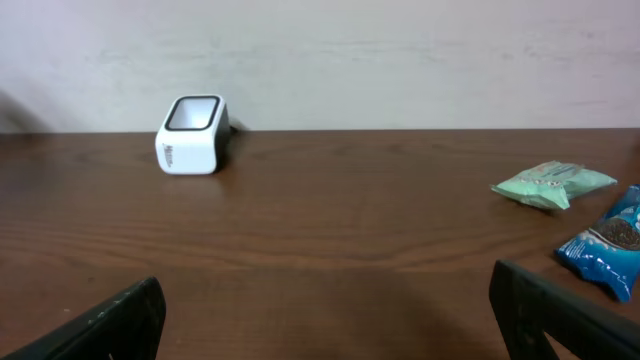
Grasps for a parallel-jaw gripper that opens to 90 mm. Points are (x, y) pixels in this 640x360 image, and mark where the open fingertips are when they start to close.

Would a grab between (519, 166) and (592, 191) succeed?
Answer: No

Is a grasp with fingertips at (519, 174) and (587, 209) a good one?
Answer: Yes

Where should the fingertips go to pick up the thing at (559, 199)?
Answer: [[498, 181], [574, 211]]

